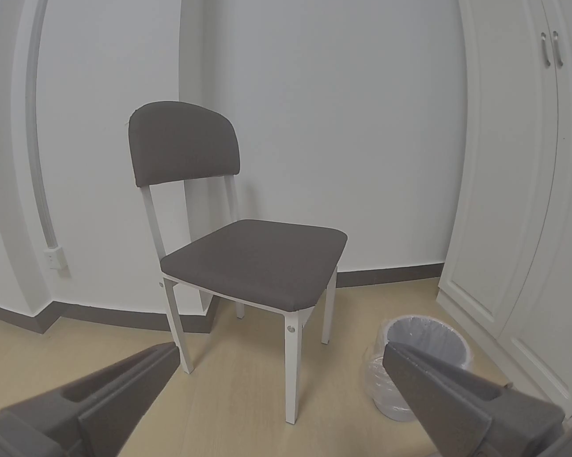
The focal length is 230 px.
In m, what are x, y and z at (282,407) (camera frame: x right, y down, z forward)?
(-0.006, 0.512, 0.546)

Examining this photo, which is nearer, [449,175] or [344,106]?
[344,106]

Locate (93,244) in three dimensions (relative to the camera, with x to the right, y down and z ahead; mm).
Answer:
(-706, 54, 682)

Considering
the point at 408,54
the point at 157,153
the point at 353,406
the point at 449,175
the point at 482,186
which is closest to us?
the point at 157,153

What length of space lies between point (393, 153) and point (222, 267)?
90.0 centimetres

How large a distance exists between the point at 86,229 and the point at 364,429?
1100 millimetres

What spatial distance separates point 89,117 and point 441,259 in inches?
68.78

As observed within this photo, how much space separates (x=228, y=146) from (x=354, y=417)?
890 millimetres

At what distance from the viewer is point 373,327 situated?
0.87 m

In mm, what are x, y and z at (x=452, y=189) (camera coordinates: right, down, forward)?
(868, -210, 1035)

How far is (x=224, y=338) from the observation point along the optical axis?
0.81 meters

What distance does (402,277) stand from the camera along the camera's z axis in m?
1.18

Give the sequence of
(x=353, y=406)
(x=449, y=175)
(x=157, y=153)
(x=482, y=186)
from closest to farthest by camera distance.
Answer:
(x=157, y=153) → (x=353, y=406) → (x=482, y=186) → (x=449, y=175)

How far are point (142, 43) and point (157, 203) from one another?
1.666 ft

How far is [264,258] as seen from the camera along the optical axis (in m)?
0.49

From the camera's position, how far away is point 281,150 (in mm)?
918

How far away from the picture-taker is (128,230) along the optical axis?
679 mm

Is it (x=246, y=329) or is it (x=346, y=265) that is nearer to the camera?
(x=246, y=329)

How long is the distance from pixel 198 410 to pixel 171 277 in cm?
41.1

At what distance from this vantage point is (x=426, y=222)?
1.08 meters

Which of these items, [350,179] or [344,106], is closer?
[344,106]

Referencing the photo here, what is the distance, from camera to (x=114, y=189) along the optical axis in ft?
2.07

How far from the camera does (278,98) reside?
849 mm
